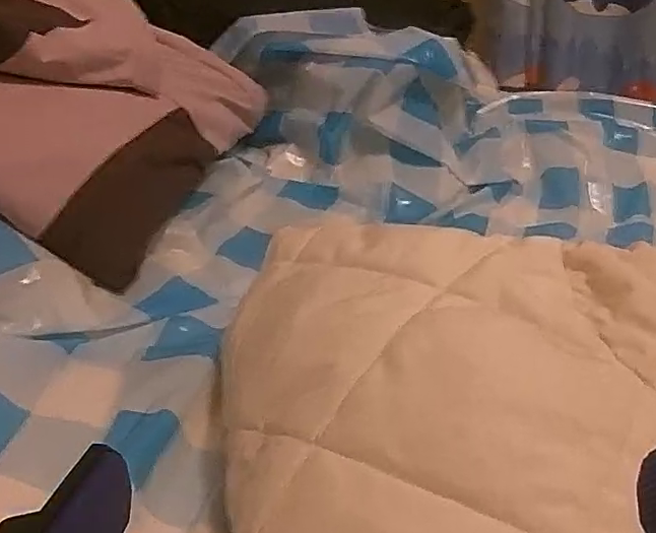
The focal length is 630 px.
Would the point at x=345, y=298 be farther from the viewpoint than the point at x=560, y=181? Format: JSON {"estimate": false}
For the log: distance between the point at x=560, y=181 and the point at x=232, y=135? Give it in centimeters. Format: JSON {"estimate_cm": 37.9}
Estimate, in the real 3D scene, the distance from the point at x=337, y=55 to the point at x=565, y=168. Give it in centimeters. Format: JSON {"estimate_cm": 30.0}
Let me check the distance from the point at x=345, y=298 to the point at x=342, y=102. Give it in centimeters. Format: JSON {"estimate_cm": 41.5}
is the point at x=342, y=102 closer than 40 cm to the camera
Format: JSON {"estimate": false}
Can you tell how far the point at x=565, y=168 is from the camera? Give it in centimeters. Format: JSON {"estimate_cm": 70.7}
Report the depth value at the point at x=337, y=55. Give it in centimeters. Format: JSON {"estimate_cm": 65.6}
